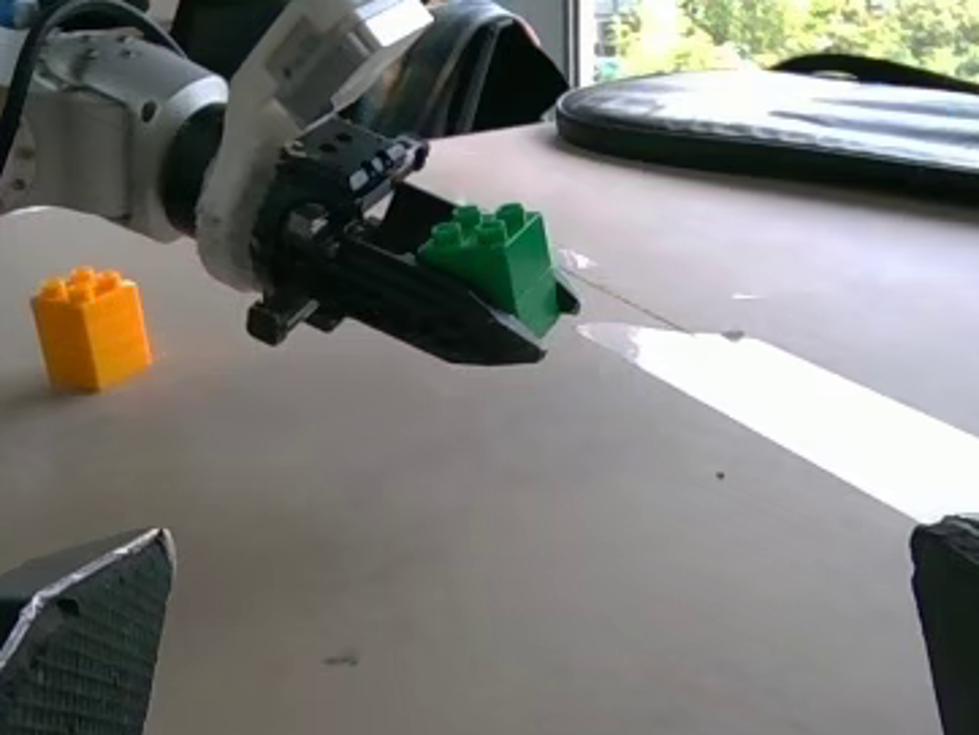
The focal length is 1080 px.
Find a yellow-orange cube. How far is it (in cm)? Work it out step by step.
Pixel: (93, 310)
Opposite edges: (79, 268), (103, 388)
Size in pixels = sqrt((103 - 79)^2 + (388 - 268)^2) = 122 px
Real size: about 4.9 cm
Distance from the camera = focal length * real size / size in pixels = 1080 * 4.9 / 122 = 43.4 cm
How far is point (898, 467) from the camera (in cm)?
34.0
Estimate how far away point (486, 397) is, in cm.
40.7
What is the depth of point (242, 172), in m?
0.35
